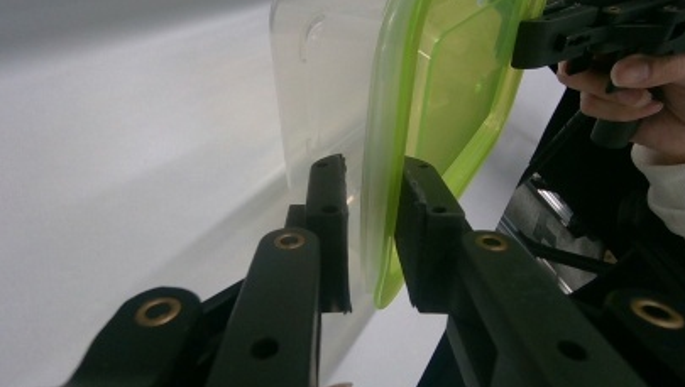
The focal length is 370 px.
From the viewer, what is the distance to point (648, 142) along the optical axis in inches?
9.65

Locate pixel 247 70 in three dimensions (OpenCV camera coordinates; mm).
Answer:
(-55, -72, 214)

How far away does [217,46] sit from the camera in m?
0.210

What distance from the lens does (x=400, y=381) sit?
0.570ft

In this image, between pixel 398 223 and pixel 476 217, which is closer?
pixel 398 223

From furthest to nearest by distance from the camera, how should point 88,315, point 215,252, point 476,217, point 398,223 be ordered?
1. point 476,217
2. point 215,252
3. point 88,315
4. point 398,223

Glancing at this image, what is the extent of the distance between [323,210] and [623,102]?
22.4cm

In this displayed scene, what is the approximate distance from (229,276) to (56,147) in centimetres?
8.4

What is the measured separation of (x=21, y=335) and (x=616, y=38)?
268mm

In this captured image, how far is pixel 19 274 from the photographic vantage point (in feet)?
0.395

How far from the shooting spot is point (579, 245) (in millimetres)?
1645

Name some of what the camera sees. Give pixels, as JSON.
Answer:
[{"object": "clear wall", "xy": [310, 31]}]

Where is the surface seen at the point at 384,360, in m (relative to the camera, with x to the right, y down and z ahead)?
(0.020, 0.080, 0.174)

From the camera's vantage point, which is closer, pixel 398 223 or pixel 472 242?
pixel 472 242

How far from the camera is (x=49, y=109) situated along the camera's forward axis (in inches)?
5.84

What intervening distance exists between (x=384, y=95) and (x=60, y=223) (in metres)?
0.125

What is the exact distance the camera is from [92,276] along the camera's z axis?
13.0 centimetres

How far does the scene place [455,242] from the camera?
0.080 metres
